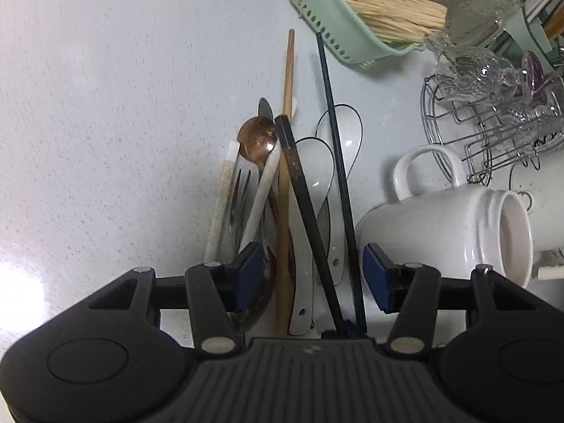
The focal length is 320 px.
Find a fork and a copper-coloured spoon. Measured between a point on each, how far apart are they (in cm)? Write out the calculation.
Fork: pixel (241, 189), depth ≈ 20.9 cm
Copper-coloured spoon: pixel (257, 139), depth ≈ 21.8 cm
Difference across the image ≈ 3.5 cm
Depth difference = 21.8 - 20.9 = 0.9 cm
Total distance = √(difference across the image² + depth difference²) = √(3.5² + 0.9²) = 3.6 cm
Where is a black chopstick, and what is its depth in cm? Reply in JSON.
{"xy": [340, 173], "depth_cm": 24.2}
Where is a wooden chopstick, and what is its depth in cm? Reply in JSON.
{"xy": [289, 78], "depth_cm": 25.1}
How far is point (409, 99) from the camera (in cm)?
35.4
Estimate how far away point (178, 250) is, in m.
0.182
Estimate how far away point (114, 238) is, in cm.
16.1
